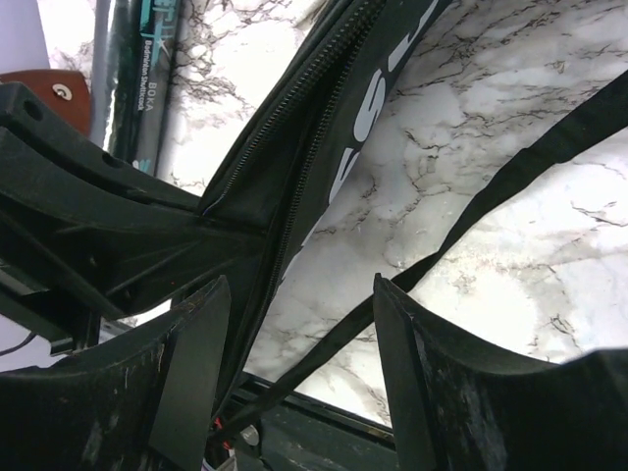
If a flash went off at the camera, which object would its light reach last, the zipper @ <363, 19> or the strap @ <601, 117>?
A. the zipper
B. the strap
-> B.
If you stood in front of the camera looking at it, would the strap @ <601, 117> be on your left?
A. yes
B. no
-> A.
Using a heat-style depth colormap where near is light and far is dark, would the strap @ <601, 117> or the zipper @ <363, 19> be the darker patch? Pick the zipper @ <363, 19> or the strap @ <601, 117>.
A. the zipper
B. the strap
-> B.
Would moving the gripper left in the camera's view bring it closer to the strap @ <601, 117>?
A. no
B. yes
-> A.
